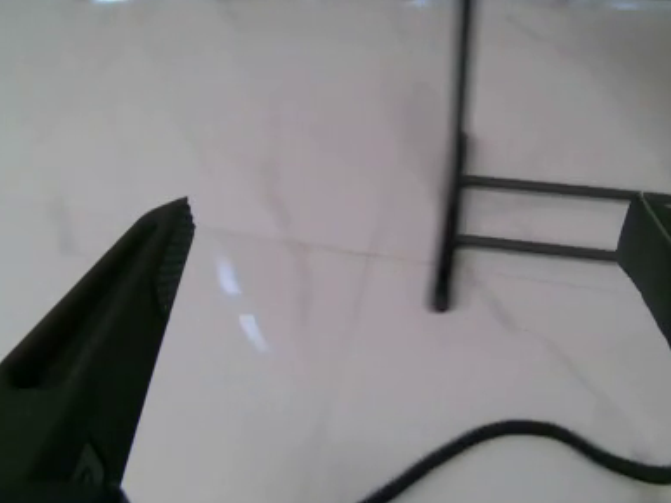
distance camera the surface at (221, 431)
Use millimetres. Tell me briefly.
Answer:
Seen from the camera, the surface at (221, 431) lies at a depth of 836 millimetres.
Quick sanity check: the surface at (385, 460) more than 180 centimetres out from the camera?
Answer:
no
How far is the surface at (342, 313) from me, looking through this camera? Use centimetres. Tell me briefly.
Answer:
From the viewpoint of this photo, the surface at (342, 313) is 93.5 centimetres away.
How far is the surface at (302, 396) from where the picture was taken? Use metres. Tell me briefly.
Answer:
The camera sees the surface at (302, 396) at a depth of 0.855 metres.
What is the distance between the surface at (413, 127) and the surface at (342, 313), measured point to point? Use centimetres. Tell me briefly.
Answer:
The straight-line distance between the surface at (413, 127) and the surface at (342, 313) is 46.4 centimetres.
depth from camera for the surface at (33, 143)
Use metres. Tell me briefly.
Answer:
The surface at (33, 143) sits 1.280 metres from the camera.
